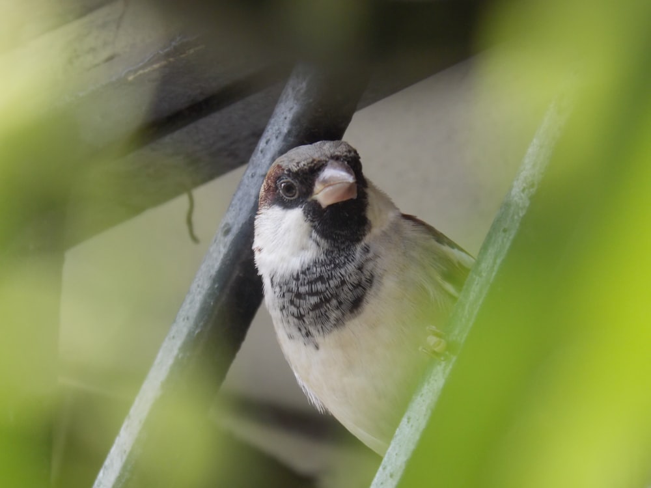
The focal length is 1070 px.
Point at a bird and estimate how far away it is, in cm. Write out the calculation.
Location: (351, 286)
Endpoints: (307, 146), (385, 450)
Apparent size = √((385 − 307)² + (450 − 146)²) = 314 px
Actual size ≈ 8.5 cm
Distance from the camera = focal length × actual size ÷ apparent size = 1070 × 8.5 ÷ 314 = 29.0 cm
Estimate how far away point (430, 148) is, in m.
0.411
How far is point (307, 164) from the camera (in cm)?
28.8
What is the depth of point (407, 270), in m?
0.285
